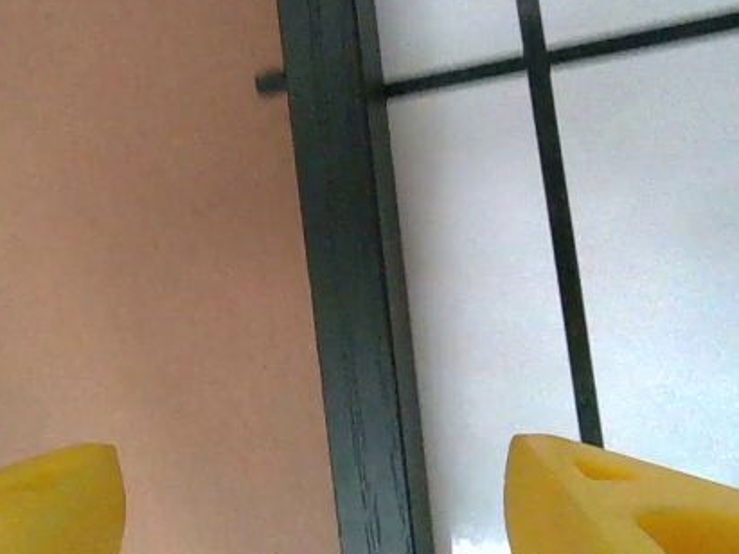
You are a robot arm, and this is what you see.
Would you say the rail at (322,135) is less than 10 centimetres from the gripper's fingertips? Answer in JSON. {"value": true}
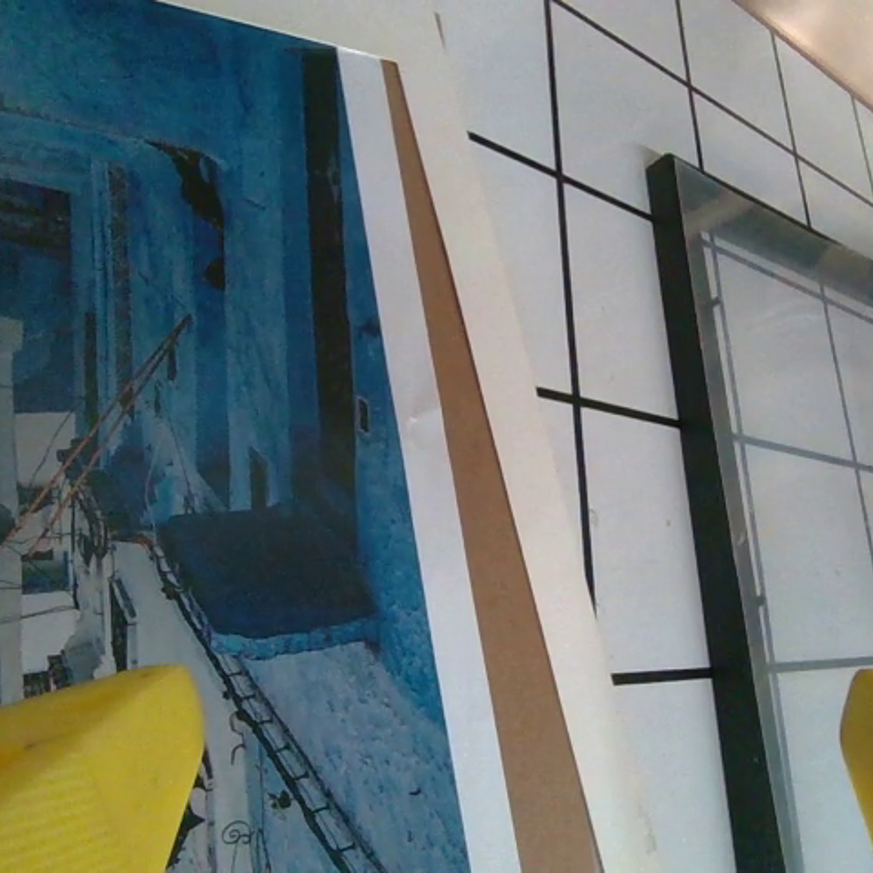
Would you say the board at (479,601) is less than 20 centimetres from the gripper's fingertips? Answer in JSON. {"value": true}
